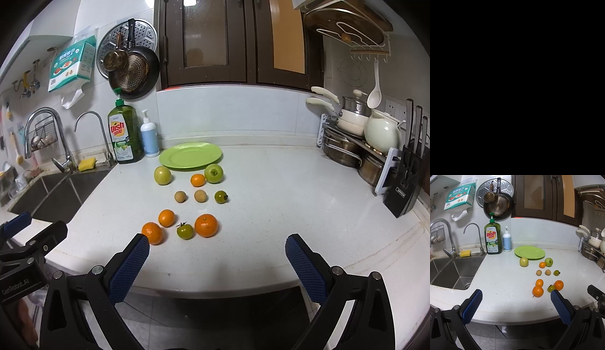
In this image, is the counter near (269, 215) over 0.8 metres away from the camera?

Nope

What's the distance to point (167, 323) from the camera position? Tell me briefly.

Somewhere near 0.507 metres.

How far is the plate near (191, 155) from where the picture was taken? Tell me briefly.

Its depth is about 0.597 metres.

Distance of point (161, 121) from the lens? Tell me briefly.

0.625 metres from the camera.

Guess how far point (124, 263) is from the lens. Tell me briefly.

Looks like 0.073 metres.

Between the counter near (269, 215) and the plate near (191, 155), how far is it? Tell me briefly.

Roughly 0.375 metres in a straight line.

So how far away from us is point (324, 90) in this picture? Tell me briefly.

Its depth is about 0.481 metres.

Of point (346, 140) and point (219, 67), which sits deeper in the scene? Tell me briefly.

That's point (219, 67).

